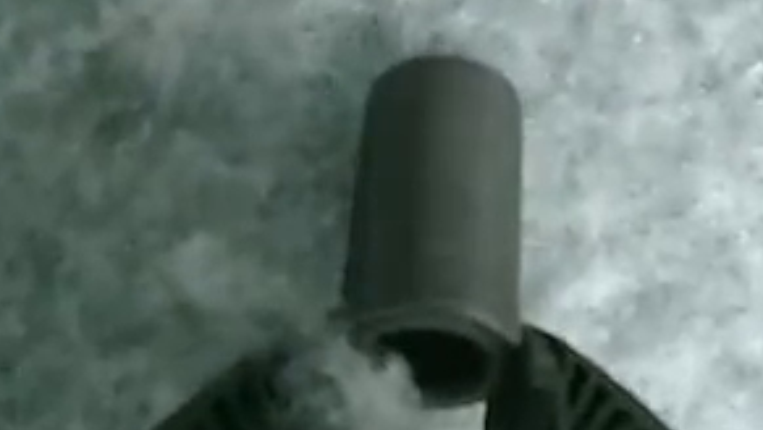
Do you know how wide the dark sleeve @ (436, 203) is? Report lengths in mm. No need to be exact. about 17 mm
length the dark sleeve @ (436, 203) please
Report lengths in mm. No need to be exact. about 36 mm
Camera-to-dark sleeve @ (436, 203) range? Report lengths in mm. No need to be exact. about 112 mm
